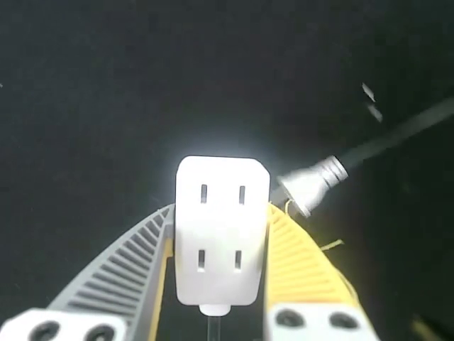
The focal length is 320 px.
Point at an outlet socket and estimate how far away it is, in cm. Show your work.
Pixel: (221, 238)
Edge pixels: (215, 316), (224, 157)
Size in the image = sqrt((224 - 215)**2 + (316 - 157)**2) = 159 px
Actual size ~ 6.3 cm
Depth = focal length * actual size / size in the image = 320 * 6.3 / 159 = 12.7 cm
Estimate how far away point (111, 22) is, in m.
0.174
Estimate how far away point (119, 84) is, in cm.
18.5
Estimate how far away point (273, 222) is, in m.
0.121
